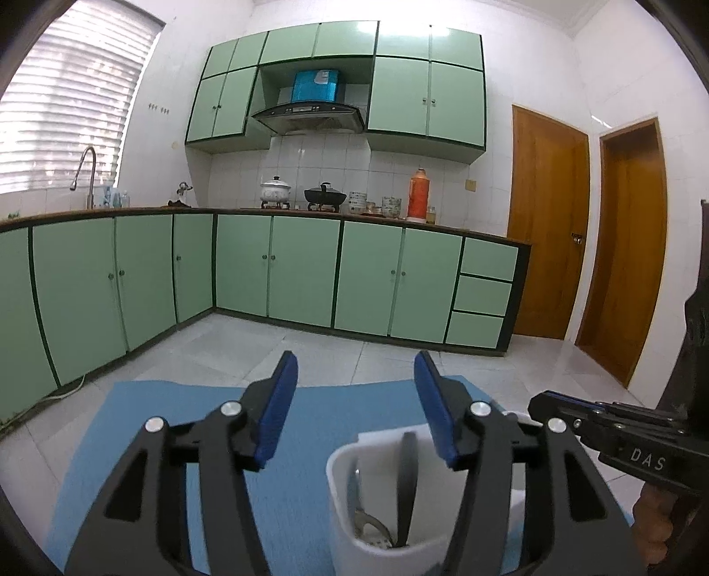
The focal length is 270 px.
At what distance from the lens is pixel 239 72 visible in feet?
4.89

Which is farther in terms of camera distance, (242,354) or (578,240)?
(578,240)

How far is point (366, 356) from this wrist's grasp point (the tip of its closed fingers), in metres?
1.44

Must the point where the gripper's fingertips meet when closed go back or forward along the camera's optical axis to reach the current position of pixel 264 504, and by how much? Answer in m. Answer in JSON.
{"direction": "forward", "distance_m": 0.043}

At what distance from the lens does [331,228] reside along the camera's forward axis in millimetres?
1595

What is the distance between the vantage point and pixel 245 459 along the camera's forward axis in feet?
0.21

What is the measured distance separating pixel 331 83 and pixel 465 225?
1511 millimetres

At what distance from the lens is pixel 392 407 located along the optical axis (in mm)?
342

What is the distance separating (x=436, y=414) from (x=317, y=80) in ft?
7.35

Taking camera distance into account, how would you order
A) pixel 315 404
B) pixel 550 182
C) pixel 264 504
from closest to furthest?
pixel 264 504 → pixel 315 404 → pixel 550 182

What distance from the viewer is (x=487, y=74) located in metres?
1.60

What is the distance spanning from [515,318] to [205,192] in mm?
2736

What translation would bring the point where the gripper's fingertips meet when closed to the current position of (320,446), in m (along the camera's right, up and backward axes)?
(-0.040, -0.132, -0.129)

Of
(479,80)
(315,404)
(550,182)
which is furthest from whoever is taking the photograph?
(550,182)

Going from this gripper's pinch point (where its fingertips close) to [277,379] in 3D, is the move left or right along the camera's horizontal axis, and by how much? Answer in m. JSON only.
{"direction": "left", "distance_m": 0.031}

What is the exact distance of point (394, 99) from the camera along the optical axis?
1427 mm

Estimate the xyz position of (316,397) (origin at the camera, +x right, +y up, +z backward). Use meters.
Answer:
(-0.054, -0.142, -0.346)

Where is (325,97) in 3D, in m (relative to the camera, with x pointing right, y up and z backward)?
(-0.231, 1.424, -1.623)

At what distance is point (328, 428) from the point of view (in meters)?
0.29

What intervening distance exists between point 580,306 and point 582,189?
1.08 m

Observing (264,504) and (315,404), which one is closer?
(264,504)

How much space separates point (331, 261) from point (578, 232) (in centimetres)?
217.2

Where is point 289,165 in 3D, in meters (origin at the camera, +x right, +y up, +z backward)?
(-0.565, 1.052, -2.057)

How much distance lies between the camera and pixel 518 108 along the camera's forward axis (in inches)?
64.64

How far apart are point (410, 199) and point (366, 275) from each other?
538mm

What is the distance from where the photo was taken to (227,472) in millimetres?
54

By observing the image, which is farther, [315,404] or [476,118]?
[476,118]
